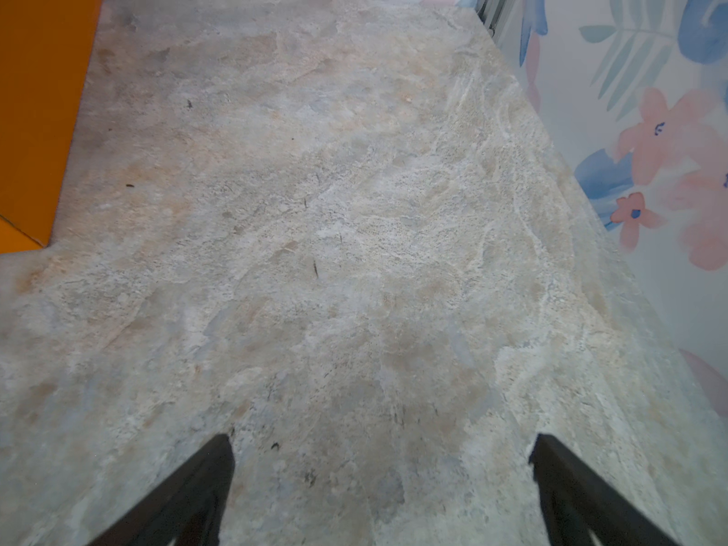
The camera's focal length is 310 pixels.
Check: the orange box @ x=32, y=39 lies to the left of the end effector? Yes.
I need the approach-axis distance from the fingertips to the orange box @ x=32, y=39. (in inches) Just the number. 6.0
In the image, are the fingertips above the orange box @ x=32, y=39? No.
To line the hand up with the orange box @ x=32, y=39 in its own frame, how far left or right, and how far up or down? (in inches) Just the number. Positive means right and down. (-8.3, -4.8)
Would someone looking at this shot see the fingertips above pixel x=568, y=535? Yes.
